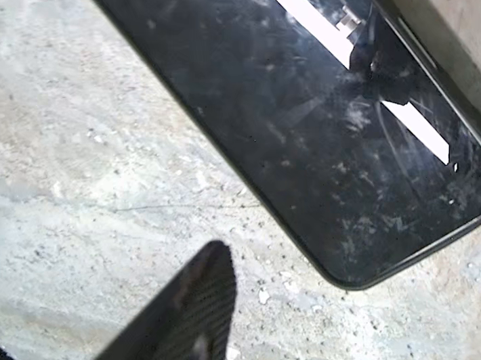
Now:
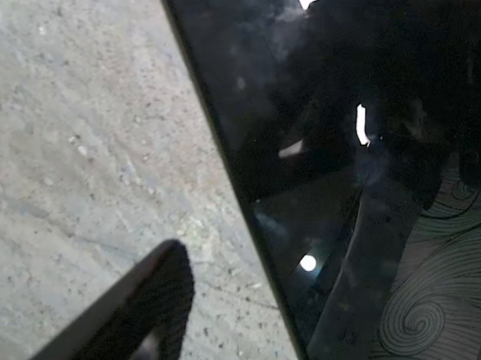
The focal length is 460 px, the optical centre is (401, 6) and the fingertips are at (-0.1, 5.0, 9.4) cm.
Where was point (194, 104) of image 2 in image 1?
[144, 66]
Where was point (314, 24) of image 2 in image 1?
out of view
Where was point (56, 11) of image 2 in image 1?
[47, 44]
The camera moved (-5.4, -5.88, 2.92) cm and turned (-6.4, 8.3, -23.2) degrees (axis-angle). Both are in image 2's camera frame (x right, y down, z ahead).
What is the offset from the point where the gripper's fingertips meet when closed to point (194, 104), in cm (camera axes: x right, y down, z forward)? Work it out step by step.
Match in image 1: (144, 66)
Lens distortion: small
Without the rotation = (144, 66) rotated by (6.4, -8.3, 23.2) degrees = (56, -112)
Shift in y = -112 - 104 = -216 px
Pixels from centre = -112 - 6 = -118 px
Depth = (focal length * move down - pixels from centre * move ahead) / shift = (460 * (-5.88) - (-118) * 2.92) / (-216) = (-2704.8 - (-344.56)) / (-216) = -2360.24 / (-216) = 10.9 cm
Right of the camera = (x - centre x) * depth / focal length = (194 - 401) * 10.9 / 460 = -4.9 cm
Down from the camera = (y - centre y) * depth / focal length = (104 - 6) * 10.9 / 460 = 2.3 cm
From the fingertips = (right, down, depth) - fingertips = (-4.9, 2.3, 10.9) - (-0.1, 5.0, 9.4) = (-4.8, -2.7, 1.5) cm
Between the fingers? no
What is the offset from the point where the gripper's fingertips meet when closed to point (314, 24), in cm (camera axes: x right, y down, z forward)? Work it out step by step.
Match in image 1: out of view, so can't triangulate
Depth by eye ≈ 9.0 cm
Right of the camera = (x - centre x) * depth / focal length = (314 - 401) * 9.0 / 460 = -1.7 cm
Down from the camera = (y - centre y) * depth / focal length = (24 - 6) * 9.0 / 460 = 0.4 cm
From the fingertips = (right, down, depth) - fingertips = (-1.7, 0.4, 9.0) - (-0.1, 5.0, 9.4) = (-1.6, -4.6, -0.4) cm
Between the fingers? no
